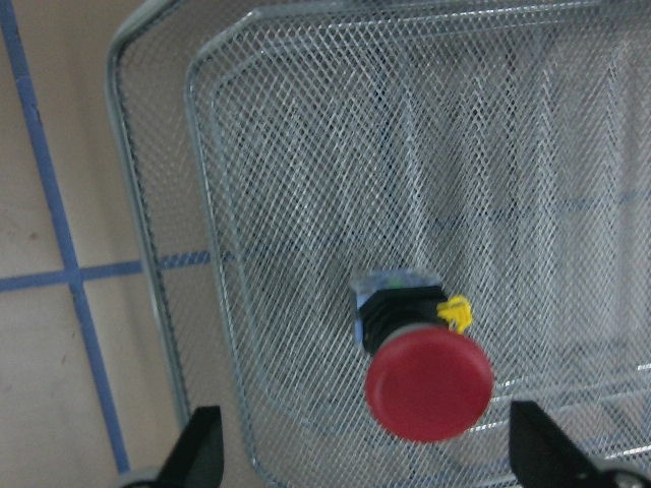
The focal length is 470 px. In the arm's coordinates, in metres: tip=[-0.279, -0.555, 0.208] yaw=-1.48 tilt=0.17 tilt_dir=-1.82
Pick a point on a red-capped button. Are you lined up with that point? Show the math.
Red-capped button: at (428, 385)
Where the gripper would land: (306, 288)
Gap right in the picture ≈ 0.016 m
Gap up in the picture ≈ 0.018 m, after correcting for the viewing angle (in raw pixels, the point is below the landing spot)
Picture right, in the arm's axes = (cos(yaw), sin(yaw)) = (cos(-1.48), sin(-1.48)) = (0.091, -0.996)
Picture up, in the arm's axes = (-sin(yaw), cos(yaw)) = (0.996, 0.091)
Move = gap right * picture right + gap up * picture up = 0.016 * (0.091, -0.996) + 0.018 * (0.996, 0.091) = (0.019, -0.014) m
New position = tip + move = (-0.279, -0.555) + (0.019, -0.014) = (-0.260, -0.569) m
Distance to move = sqrt(0.019^2 + (-0.014)^2) = 0.024 m
Lined up (within 0.02 m)? 0.024 >= 0.02, so no
